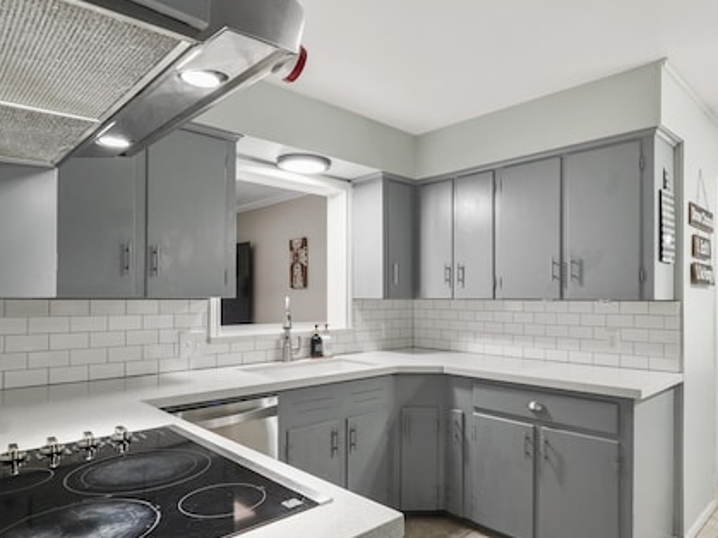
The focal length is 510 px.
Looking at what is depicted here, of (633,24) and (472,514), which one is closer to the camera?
(633,24)

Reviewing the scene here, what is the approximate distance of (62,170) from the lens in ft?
7.75

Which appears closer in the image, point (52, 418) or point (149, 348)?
point (52, 418)

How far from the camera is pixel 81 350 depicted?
2588mm

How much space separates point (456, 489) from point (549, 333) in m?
1.16

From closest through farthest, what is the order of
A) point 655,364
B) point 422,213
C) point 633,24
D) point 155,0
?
point 155,0 → point 633,24 → point 655,364 → point 422,213

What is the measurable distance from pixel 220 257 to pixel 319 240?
144cm

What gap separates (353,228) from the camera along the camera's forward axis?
3865mm

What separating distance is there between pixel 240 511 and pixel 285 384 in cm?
151

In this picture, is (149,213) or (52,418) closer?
(52,418)

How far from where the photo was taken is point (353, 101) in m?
3.29

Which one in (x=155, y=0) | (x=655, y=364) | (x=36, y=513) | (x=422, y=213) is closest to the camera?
(x=155, y=0)

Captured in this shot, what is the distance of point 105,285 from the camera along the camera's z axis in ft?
7.74

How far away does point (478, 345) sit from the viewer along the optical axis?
3.71 meters

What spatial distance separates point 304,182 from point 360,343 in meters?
1.24

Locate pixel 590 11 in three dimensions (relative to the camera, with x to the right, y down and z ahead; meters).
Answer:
(0.99, -1.10, 2.16)

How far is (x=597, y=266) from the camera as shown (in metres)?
2.76

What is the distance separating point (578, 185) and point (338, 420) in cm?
189

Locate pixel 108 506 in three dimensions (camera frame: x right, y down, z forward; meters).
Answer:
(-0.52, 0.50, 1.10)

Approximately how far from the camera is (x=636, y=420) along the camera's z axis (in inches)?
89.4

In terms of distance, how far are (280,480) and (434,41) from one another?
211cm

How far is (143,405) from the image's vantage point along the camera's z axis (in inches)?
82.1

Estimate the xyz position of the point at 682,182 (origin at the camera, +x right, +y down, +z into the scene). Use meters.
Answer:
(1.81, -0.48, 2.75)
